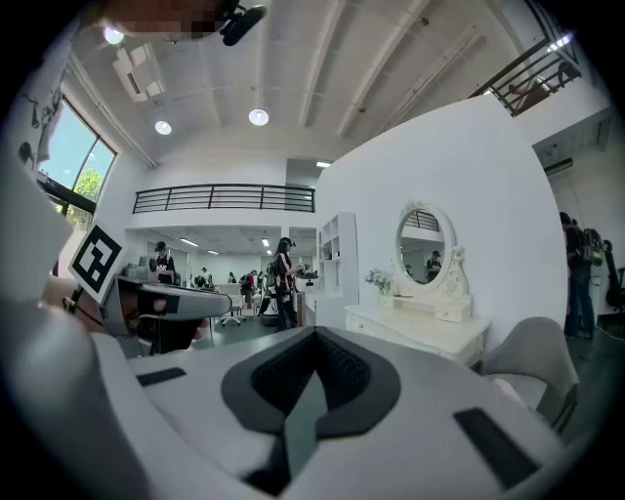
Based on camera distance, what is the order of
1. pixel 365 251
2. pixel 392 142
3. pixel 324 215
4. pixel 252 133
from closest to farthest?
pixel 392 142 < pixel 365 251 < pixel 324 215 < pixel 252 133

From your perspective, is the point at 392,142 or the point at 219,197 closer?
the point at 392,142

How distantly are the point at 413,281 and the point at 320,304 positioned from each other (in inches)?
41.41

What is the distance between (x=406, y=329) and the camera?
2.076 ft

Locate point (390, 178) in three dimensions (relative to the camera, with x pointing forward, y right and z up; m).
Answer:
(1.228, 0.714, 0.720)

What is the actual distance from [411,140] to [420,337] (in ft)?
4.693

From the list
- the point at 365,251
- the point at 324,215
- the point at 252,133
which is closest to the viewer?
the point at 365,251

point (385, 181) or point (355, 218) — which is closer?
point (385, 181)

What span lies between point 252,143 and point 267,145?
0.486 meters

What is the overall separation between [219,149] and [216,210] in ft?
7.529

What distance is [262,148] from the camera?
401.2 cm

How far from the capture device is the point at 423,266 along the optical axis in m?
0.948

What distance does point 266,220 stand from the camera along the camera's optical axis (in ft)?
11.951

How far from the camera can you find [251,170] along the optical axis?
3.844 meters

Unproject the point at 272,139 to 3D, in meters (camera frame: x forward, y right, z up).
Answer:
(3.973, -1.377, 3.716)

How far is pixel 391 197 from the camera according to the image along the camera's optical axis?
123.6cm

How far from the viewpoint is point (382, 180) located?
52.50 inches

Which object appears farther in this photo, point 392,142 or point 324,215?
point 324,215

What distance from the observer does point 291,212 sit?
12.427 ft

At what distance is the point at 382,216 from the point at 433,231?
572mm

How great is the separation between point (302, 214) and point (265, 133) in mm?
3102

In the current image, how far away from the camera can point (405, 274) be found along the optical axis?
1.086 m

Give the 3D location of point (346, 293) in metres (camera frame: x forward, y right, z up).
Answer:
(1.764, 0.381, -0.496)
